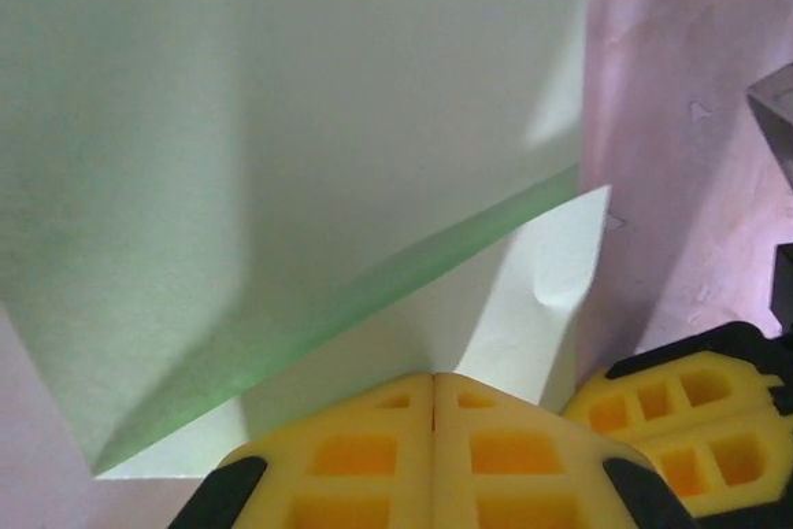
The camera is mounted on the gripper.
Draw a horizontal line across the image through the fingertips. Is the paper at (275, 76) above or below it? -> above
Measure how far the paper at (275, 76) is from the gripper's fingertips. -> about 2 in
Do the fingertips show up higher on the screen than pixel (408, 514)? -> yes
